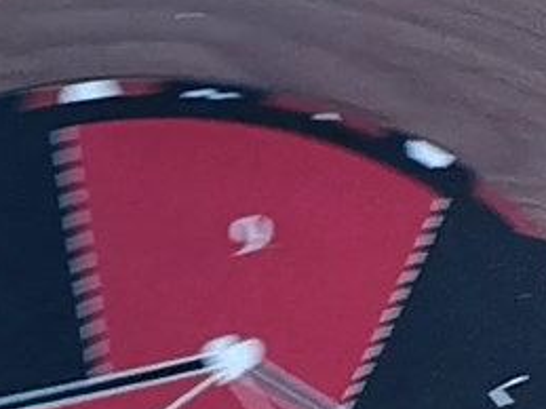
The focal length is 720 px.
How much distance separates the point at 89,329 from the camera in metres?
0.23

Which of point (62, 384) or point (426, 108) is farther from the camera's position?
point (426, 108)

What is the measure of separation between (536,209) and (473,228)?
32 mm

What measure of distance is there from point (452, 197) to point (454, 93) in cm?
4.1

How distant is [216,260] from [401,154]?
0.08 m

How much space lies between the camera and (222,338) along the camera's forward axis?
0.24 metres

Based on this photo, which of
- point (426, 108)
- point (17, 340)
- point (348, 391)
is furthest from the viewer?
point (426, 108)

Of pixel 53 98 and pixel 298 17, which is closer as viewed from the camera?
pixel 53 98

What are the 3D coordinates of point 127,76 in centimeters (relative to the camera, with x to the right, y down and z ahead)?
(-5.1, -4.6, 25.1)

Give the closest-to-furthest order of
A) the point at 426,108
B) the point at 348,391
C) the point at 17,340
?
the point at 17,340, the point at 348,391, the point at 426,108

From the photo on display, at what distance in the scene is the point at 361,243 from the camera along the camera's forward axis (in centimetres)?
25.9

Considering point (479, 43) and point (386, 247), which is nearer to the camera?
point (386, 247)

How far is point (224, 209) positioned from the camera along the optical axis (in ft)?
0.82

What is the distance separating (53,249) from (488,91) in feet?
0.59

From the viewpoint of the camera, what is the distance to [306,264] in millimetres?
253

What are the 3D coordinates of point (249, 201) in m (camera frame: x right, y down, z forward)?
(-0.008, -0.001, 0.252)

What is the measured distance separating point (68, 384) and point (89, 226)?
0.180 ft

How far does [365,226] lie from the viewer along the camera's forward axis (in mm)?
260

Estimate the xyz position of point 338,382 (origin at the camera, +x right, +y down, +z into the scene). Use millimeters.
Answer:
(24, 63, 250)

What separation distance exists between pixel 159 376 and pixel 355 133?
0.368ft

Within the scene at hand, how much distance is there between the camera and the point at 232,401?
24.2cm

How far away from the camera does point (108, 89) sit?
24.7 cm

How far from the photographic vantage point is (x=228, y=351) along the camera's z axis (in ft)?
0.80
